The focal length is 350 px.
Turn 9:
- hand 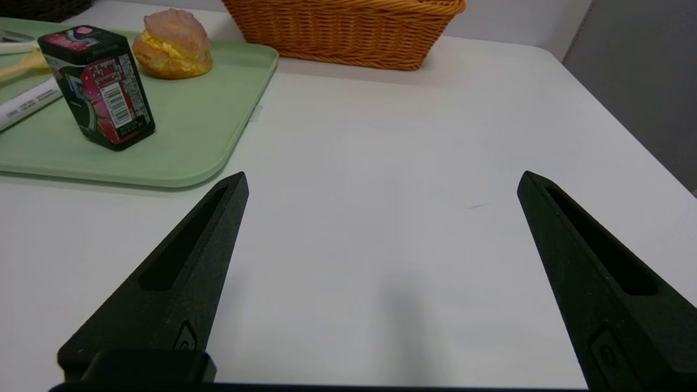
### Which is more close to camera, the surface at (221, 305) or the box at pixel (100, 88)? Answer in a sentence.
It looks like the surface at (221, 305) is nearer.

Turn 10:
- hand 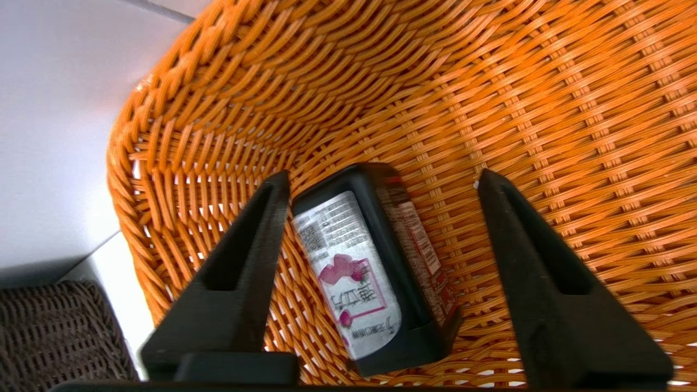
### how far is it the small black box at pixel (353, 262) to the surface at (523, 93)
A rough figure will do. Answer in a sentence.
It comes to 101 mm.

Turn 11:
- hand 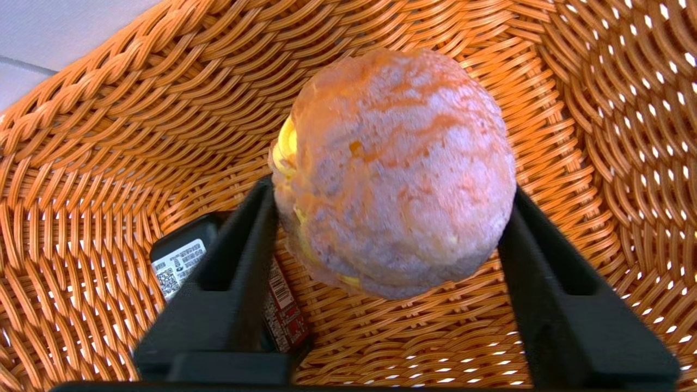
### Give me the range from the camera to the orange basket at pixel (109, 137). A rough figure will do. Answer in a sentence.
Its depth is about 153 mm.

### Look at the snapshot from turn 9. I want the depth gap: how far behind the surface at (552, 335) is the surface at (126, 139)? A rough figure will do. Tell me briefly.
Looks like 82 mm.

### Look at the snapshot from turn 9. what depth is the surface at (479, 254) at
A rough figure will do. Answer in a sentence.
It's about 232 mm away.

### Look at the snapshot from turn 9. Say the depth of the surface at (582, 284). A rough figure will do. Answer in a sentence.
The depth is 82 mm.

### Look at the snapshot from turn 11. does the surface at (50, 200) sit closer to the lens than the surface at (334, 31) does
no

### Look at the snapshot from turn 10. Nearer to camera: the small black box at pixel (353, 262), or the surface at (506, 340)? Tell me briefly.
Looks like the small black box at pixel (353, 262).

